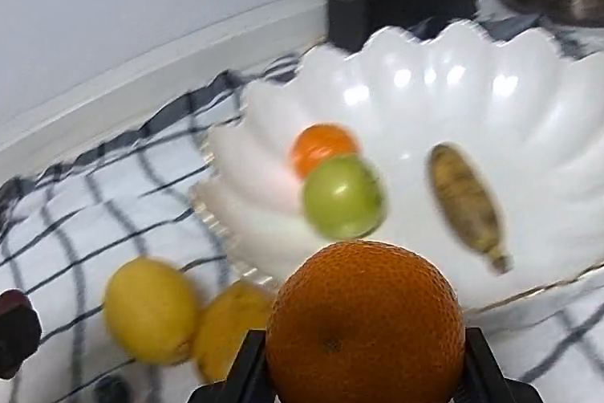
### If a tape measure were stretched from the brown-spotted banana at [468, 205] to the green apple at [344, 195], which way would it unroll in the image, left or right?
left

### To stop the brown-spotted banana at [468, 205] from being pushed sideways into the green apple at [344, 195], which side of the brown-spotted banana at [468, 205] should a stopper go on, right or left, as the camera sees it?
left

